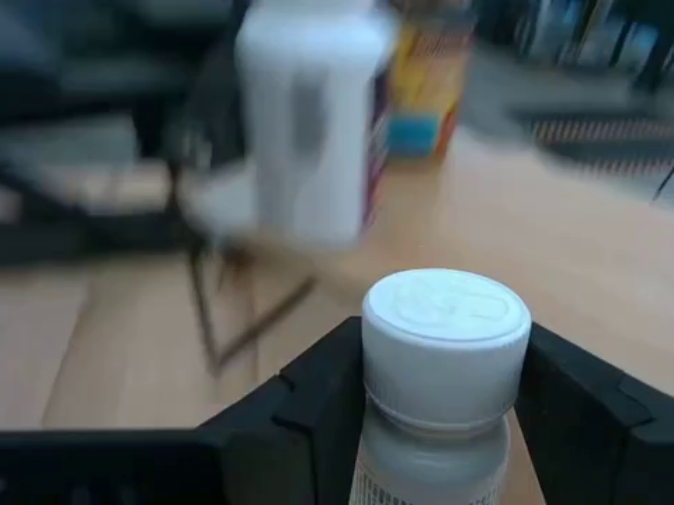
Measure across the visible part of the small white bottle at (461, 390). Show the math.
Real size ≈ 3.0 cm
Edge pixels: (365, 384), (516, 394)
Size in pixels = √((516 − 365)² + (394 − 384)²) = 151 px
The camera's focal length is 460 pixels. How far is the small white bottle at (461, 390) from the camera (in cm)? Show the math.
Depth = focal length × real size / size in pixels = 460 × 3.0 / 151 = 9.1 cm
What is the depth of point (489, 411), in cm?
8.6
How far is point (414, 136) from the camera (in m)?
0.30
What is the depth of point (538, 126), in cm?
299.2
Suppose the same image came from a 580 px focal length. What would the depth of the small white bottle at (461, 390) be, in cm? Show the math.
Depth = focal length × real size / size in pixels = 580 × 3.0 / 151 = 11.5 cm
